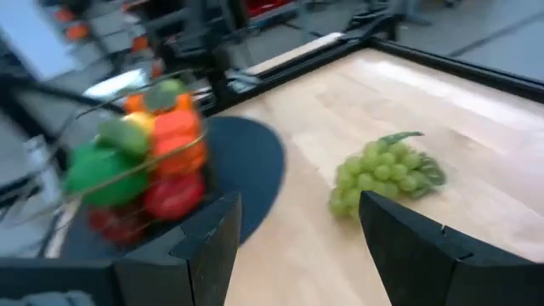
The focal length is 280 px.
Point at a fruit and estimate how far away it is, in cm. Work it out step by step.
Pixel: (172, 196)
Endpoints: (144, 202), (203, 192)
Size in pixels = √((203 - 144)² + (202 - 192)²) = 60 px
Physical size ≈ 7.4 cm
Depth = focal length × physical size / size in pixels = 280 × 7.4 / 60 = 34.5 cm
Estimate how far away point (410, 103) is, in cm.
44.1
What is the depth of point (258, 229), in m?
0.335
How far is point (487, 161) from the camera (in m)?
0.317
